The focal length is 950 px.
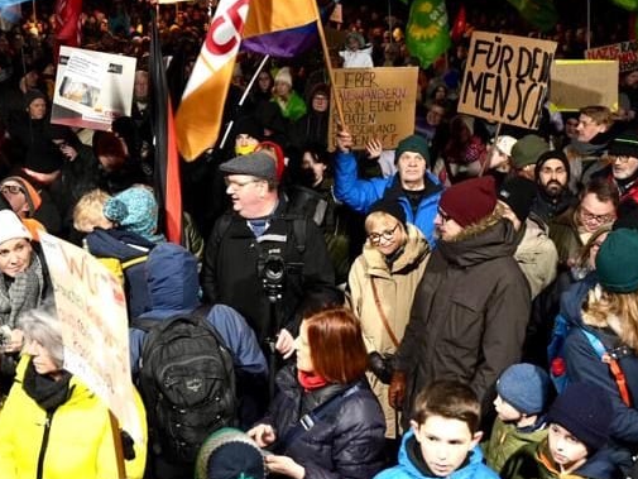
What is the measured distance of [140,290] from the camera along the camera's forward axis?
487 centimetres

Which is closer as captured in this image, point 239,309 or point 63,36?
point 239,309

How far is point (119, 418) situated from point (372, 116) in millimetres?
5204

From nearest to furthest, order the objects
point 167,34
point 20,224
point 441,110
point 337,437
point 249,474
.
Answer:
point 249,474, point 337,437, point 20,224, point 441,110, point 167,34

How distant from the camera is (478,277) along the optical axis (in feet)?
15.6

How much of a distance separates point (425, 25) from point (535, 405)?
28.7 ft

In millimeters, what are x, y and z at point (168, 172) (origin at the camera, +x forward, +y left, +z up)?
(6224, 990, 441)

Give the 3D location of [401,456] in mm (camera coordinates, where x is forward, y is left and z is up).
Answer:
(3546, -296, -789)

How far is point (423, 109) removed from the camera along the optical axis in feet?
35.8

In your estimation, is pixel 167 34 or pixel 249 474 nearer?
pixel 249 474

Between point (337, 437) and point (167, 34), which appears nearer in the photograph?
point (337, 437)

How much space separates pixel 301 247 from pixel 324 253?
0.14 meters

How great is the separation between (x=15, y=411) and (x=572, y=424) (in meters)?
2.15

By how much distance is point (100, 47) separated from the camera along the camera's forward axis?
48.9 feet

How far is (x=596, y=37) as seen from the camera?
22.7m

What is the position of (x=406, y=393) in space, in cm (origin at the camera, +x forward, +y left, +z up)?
(515, -46, -81)

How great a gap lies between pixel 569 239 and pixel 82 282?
4.15 metres

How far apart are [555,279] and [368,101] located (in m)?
2.47

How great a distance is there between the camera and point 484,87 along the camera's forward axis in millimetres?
7706

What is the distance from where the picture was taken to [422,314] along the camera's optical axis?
195 inches

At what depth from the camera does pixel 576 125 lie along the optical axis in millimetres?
8124

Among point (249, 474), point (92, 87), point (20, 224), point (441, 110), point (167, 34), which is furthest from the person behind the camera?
point (167, 34)

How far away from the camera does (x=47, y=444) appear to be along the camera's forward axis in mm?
3681
